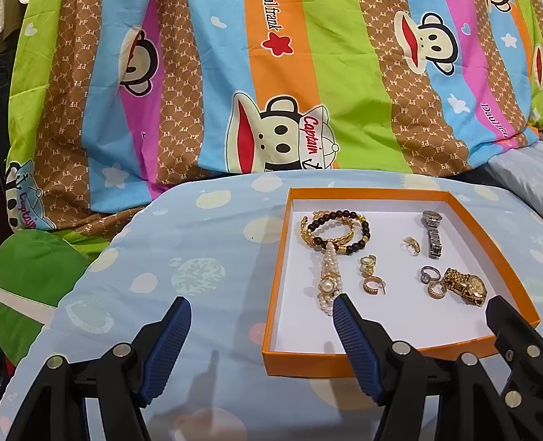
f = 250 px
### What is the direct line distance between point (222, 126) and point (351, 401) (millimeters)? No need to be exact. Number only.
483

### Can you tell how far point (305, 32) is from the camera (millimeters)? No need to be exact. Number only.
447

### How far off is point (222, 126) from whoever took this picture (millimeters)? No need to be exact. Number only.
472

